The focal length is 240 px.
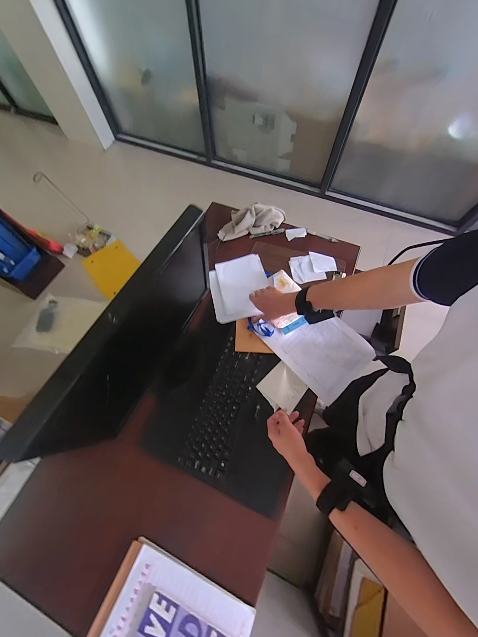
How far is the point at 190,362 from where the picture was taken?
67.2 centimetres

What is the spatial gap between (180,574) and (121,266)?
115.3cm

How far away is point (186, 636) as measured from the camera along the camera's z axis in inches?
18.20

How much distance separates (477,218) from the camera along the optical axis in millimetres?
1516

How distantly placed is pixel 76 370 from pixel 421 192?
6.749 ft

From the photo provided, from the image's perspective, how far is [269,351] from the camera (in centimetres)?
68.0

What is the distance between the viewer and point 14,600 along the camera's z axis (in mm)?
495

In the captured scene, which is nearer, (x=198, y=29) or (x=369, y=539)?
(x=369, y=539)

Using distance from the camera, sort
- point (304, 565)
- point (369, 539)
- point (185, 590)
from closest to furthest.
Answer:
point (369, 539)
point (185, 590)
point (304, 565)

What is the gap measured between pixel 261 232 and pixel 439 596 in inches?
34.87

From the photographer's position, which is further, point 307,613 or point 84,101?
point 84,101

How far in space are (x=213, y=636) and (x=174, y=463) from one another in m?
0.30

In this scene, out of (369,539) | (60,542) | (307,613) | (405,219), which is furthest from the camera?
(405,219)

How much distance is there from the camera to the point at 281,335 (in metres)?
0.69

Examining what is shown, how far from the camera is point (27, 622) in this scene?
47.3 cm

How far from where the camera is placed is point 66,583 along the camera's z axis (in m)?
0.54

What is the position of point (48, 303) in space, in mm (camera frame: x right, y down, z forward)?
(-894, -69, 1130)

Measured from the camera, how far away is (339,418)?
1.964 ft

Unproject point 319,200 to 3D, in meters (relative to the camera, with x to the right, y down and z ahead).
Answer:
(0.628, -0.923, 1.887)

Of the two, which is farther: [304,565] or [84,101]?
[84,101]

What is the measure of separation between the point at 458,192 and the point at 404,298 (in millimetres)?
1707

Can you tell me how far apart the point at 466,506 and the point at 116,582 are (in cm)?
70.3

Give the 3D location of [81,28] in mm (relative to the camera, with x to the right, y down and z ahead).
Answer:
(-1012, -1866, 1550)
